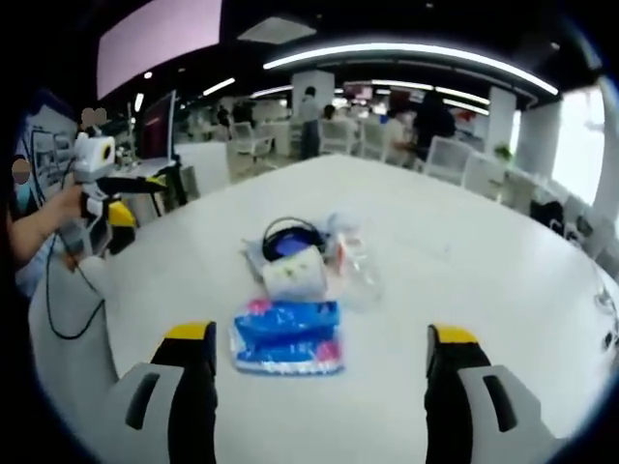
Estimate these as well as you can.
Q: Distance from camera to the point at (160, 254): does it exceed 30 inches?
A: No
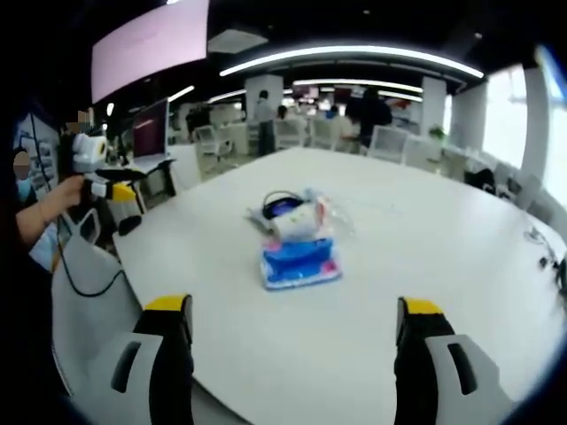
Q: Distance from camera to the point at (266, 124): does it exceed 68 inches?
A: Yes
